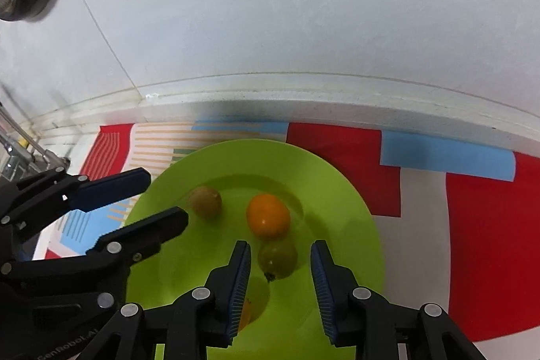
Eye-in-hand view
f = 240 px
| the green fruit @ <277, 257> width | 26 mm |
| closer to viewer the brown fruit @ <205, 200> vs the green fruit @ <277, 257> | The green fruit |
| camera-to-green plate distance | 131 mm |
